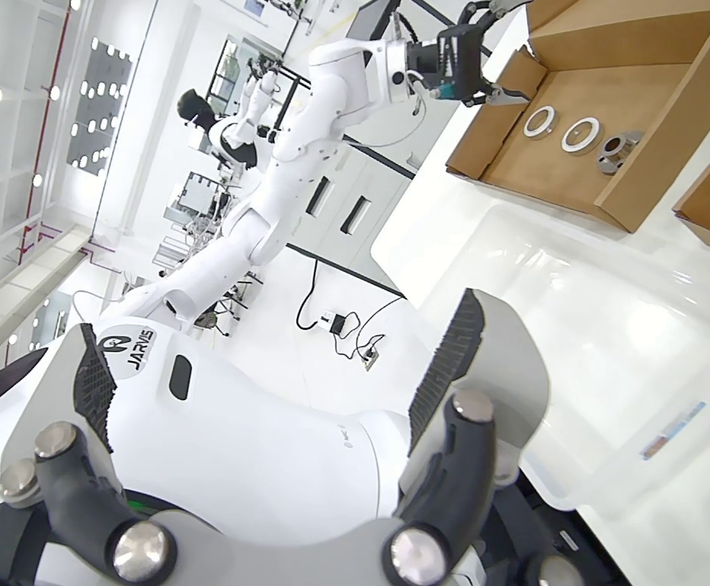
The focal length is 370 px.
### Find how much deeper the point at (17, 240) is than the point at (376, 232) in this image.
about 3.77 m

### Find how much deeper the point at (96, 196) is than the point at (266, 443) in this image.
about 5.00 m

### Find how much deeper the point at (288, 337) is than the point at (369, 367) in this image.
about 1.17 m

### Would the point at (87, 107) be more than 2 m from the camera in this shot?
yes

### how far is the point at (369, 367) from the point at (96, 196) in real life
about 5.84 m

